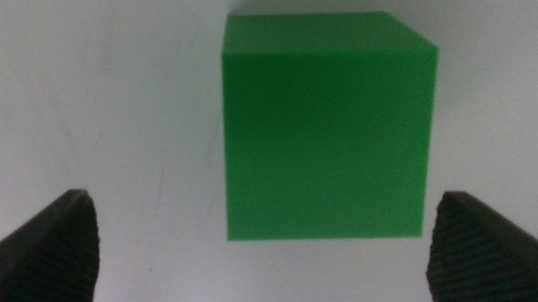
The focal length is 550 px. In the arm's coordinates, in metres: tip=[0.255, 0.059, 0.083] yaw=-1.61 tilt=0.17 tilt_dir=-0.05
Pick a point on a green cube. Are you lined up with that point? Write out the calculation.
Green cube: at (325, 126)
Spot straight below the gripper: (257, 202)
Offset right in the picture ≈ 0.016 m
Offset up in the picture ≈ 0.021 m
Picture right, in the arm's axes = (cos(yaw), sin(yaw)) = (cos(-1.61), sin(-1.61)) = (-0.039, -0.999)
Picture up, in the arm's axes = (-sin(yaw), cos(yaw)) = (0.999, -0.039)
Move = offset right × picture right + offset up × picture up = 0.016 × (-0.039, -0.999) + 0.021 × (0.999, -0.039) = (0.020, -0.017) m
Target = tip + move = (0.255, 0.059) + (0.020, -0.017) = (0.275, 0.042) m
Distance to move = √(0.020² + (-0.017)²) = 0.026 m
Lined up (within 0.02 m)? 0.026 ≥ 0.02, so no
